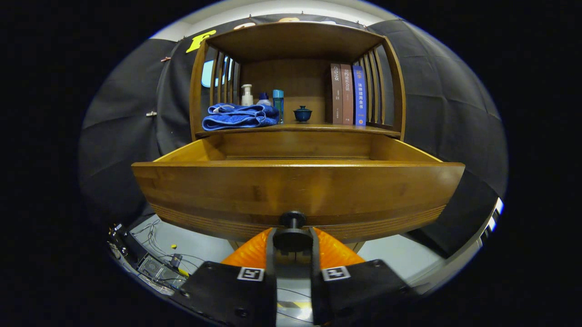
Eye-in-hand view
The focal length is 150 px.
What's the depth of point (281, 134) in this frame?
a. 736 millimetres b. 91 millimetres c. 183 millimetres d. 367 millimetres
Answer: d
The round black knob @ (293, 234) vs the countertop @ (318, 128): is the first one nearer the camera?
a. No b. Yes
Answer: b
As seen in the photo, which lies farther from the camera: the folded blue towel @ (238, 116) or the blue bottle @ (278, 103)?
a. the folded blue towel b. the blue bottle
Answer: b
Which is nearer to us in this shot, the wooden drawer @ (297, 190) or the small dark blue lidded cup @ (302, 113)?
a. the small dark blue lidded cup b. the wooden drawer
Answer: b
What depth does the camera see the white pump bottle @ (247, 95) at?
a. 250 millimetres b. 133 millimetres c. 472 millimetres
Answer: c
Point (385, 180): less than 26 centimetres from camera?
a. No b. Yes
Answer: b
